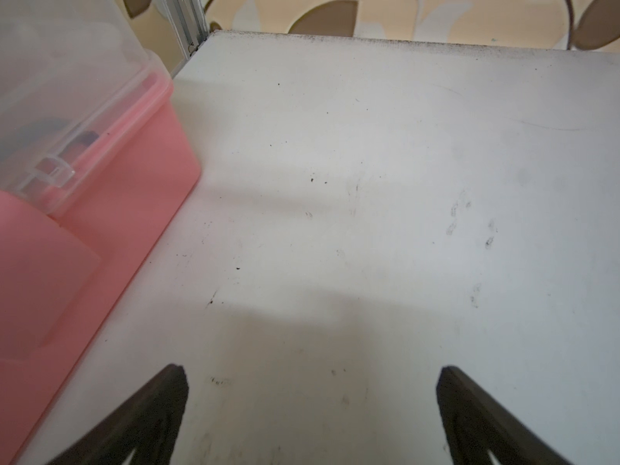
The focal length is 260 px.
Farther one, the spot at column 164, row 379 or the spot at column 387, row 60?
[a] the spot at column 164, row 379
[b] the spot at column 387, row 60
[b] the spot at column 387, row 60

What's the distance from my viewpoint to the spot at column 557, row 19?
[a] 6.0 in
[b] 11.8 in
[b] 11.8 in

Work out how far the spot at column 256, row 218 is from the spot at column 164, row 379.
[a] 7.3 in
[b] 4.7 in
[b] 4.7 in

